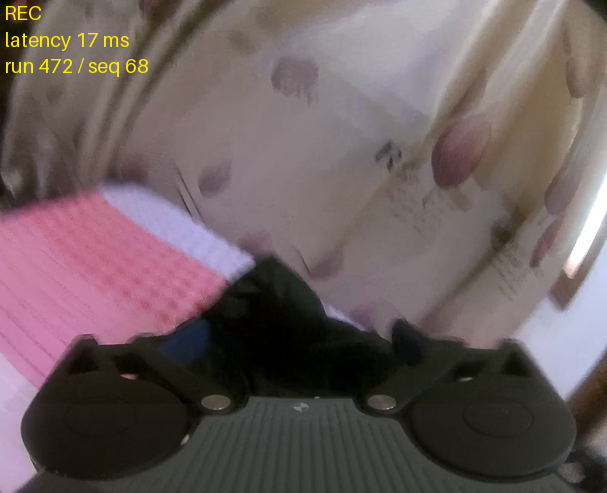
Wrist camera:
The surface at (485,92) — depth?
Relative to the camera, the surface at (485,92) sits at a depth of 310 millimetres.

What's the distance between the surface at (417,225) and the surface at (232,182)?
From the surface at (417,225) to the surface at (232,182) it is 324 millimetres.

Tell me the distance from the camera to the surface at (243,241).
From the look of it, the surface at (243,241) is 516 millimetres from the camera.

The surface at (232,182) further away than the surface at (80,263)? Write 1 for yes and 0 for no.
1

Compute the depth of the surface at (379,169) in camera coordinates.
The distance between the camera and the surface at (379,169) comes out to 442 millimetres.

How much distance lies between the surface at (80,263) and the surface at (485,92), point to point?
The distance from the surface at (80,263) to the surface at (485,92) is 592 millimetres.

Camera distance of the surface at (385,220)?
The photo places the surface at (385,220) at a depth of 429 millimetres.

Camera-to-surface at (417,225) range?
The surface at (417,225) has a depth from the camera of 429 millimetres.

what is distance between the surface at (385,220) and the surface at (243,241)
The distance of the surface at (385,220) from the surface at (243,241) is about 259 millimetres.

